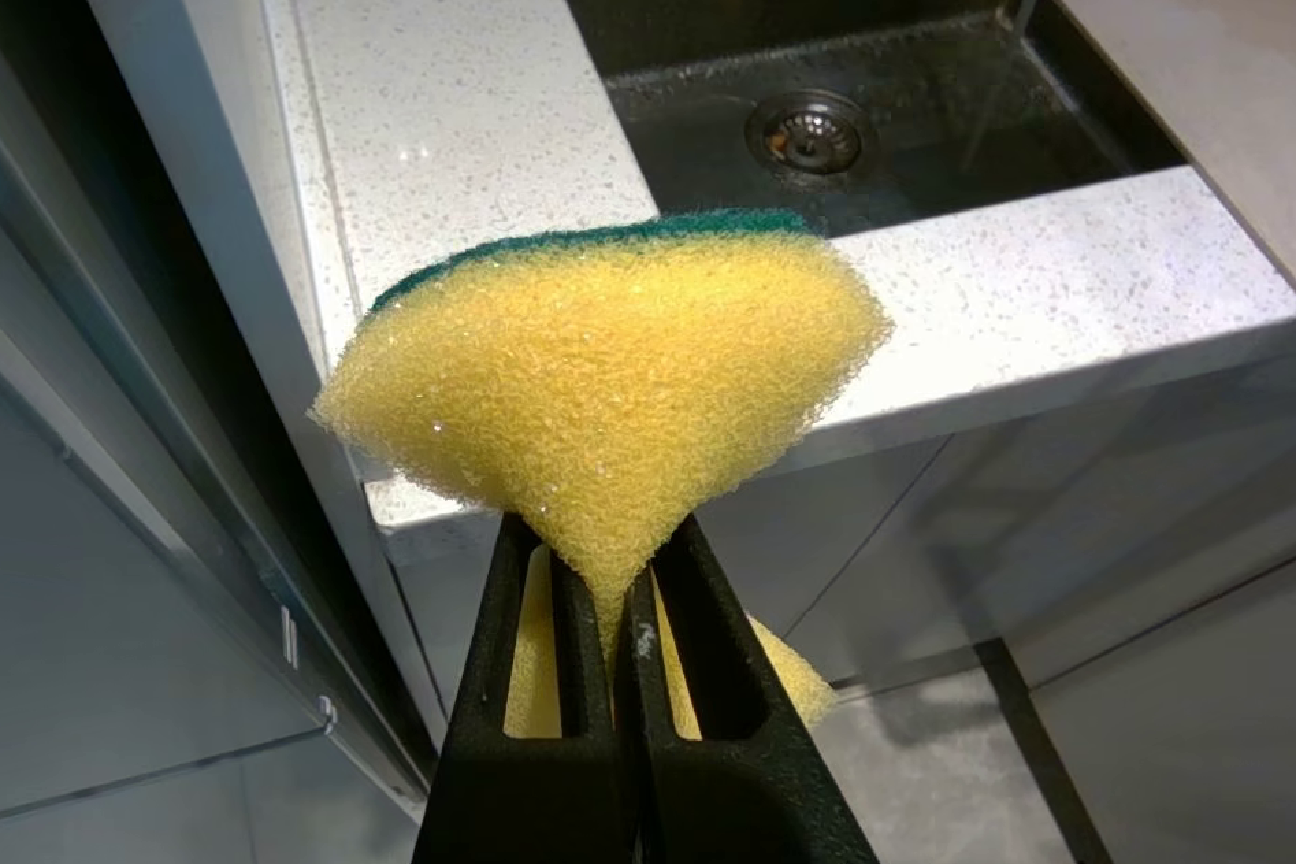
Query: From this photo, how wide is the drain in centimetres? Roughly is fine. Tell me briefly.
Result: It measures about 10 centimetres.
